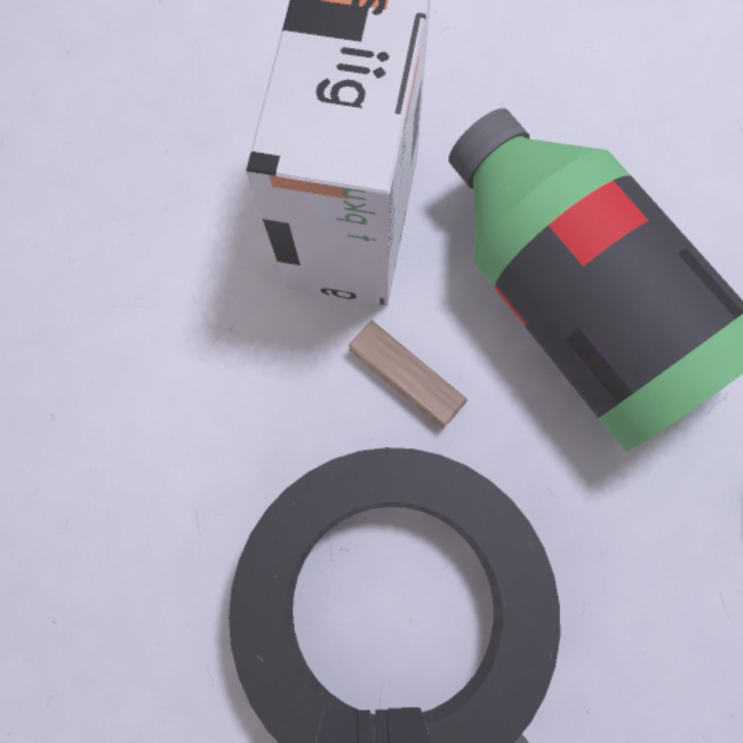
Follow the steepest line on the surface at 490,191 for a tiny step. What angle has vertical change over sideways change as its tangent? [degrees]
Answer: 59
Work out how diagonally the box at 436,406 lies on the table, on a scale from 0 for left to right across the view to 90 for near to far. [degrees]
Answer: 41
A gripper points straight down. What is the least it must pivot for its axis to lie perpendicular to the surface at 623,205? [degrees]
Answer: 18
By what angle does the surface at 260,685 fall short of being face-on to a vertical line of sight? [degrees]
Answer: 0
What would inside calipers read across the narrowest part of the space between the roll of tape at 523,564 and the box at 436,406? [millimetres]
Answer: 14
